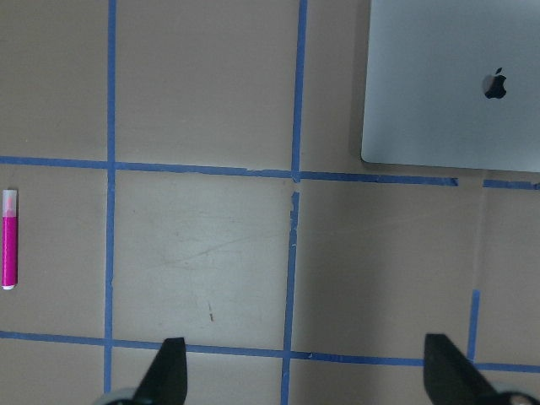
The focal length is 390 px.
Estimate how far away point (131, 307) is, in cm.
52.3
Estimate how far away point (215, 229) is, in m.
0.51
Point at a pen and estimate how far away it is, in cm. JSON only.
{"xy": [10, 194], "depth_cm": 50.9}
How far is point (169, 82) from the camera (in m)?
0.50
